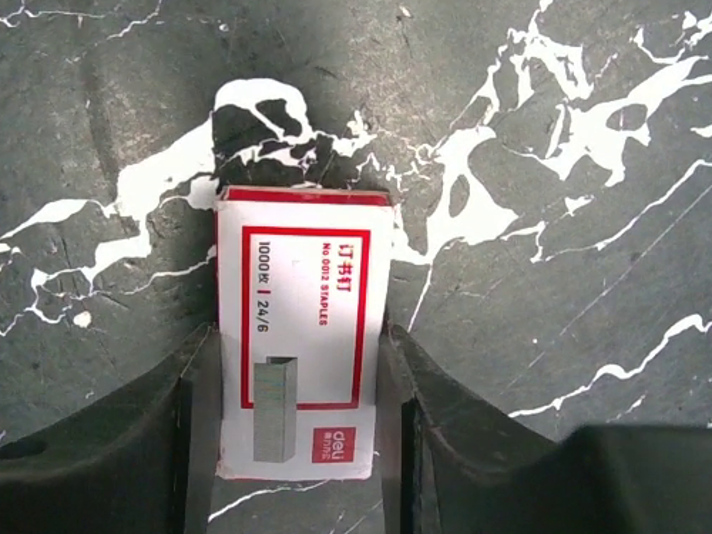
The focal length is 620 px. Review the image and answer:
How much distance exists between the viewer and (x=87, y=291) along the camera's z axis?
0.473 ft

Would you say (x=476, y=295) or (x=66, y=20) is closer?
(x=66, y=20)

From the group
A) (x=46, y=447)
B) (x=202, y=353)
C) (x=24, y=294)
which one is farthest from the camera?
(x=24, y=294)

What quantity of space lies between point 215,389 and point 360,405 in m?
0.035

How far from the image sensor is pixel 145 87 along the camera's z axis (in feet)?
0.429

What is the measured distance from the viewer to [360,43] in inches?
5.23

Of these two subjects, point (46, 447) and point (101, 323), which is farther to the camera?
point (101, 323)

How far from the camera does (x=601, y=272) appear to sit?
0.514 ft

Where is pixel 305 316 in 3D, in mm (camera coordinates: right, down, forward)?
(-11, 11, 134)

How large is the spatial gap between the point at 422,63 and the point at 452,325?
64mm

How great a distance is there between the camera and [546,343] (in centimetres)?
16.2

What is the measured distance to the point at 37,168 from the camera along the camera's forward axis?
13.4 cm

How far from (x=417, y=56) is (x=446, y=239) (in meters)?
0.043

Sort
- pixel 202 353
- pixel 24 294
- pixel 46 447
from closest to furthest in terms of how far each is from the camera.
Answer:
pixel 46 447 → pixel 202 353 → pixel 24 294

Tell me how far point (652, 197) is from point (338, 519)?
0.119 metres

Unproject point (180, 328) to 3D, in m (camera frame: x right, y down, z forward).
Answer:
(-0.043, 0.015, 0.150)

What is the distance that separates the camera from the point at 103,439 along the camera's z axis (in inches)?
3.04

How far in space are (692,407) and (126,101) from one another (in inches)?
6.56

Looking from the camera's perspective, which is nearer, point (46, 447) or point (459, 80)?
point (46, 447)

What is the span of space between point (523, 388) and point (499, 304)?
1.01 inches

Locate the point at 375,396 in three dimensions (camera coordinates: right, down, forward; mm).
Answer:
(4, 30, 142)

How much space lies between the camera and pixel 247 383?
137 mm

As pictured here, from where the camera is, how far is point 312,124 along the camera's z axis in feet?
0.451
